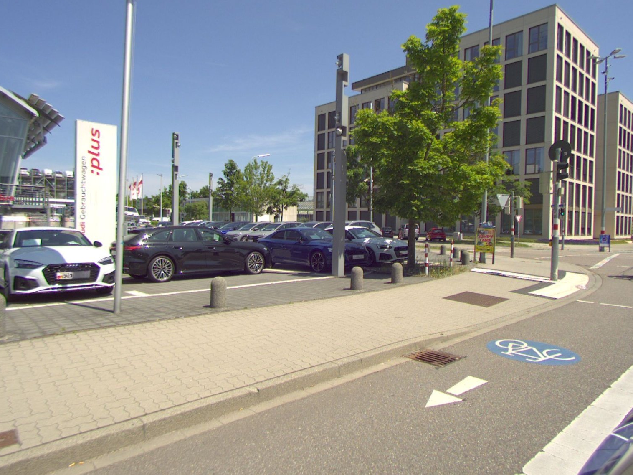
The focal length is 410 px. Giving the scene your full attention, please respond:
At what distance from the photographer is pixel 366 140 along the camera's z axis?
12.8 meters

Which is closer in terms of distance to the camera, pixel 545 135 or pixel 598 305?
pixel 598 305

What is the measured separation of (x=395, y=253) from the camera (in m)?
14.2

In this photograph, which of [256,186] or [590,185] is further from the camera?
[590,185]

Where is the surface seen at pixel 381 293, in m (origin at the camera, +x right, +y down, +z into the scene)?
(1.28, 1.06, 8.33)

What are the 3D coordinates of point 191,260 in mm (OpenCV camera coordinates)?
(-3325, 598, 10872)

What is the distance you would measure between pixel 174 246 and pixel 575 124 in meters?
59.0

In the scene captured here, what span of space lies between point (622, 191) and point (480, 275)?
75.2m

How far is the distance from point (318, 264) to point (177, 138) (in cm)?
1078

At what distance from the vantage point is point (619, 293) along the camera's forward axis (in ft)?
31.5

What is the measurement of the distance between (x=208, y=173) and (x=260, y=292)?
32.4 meters

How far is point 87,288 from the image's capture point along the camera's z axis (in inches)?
298

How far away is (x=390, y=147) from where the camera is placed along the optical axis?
1198cm

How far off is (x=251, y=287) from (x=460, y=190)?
8.02 meters

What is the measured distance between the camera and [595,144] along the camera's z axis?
2381 inches

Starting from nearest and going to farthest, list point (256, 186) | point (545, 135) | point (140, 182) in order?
point (256, 186)
point (545, 135)
point (140, 182)

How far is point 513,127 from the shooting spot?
2071 inches

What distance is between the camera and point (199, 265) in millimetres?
11009

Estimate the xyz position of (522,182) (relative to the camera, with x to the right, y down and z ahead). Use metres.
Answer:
(20.18, -5.22, 42.03)

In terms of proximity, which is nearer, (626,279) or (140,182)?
(626,279)

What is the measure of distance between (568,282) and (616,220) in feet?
235

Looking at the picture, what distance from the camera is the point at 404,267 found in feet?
39.8

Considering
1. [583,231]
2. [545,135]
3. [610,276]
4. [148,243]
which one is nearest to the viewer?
[148,243]
